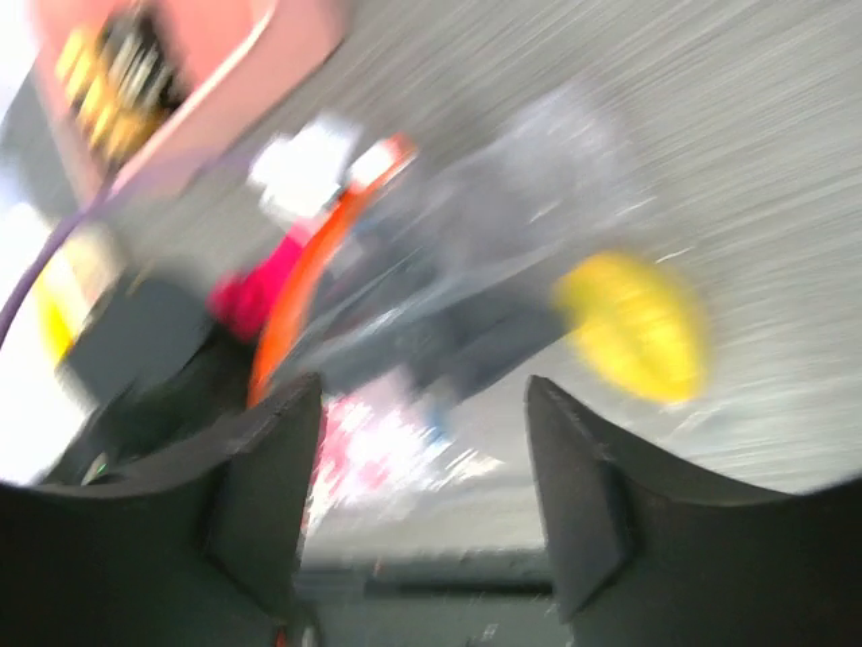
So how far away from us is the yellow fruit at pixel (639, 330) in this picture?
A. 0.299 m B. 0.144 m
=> A
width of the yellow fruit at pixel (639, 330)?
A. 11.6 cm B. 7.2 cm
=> B
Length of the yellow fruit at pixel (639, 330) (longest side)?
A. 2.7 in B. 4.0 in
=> B
